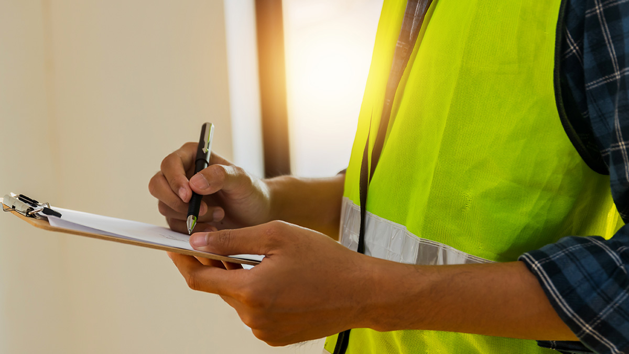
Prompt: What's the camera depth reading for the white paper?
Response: 59.7 centimetres

